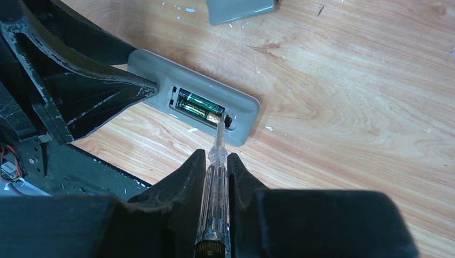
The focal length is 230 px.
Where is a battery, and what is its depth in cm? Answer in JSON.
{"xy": [191, 98], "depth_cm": 20.7}
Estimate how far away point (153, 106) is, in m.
0.223
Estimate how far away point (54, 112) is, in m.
0.137
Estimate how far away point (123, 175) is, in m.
0.307
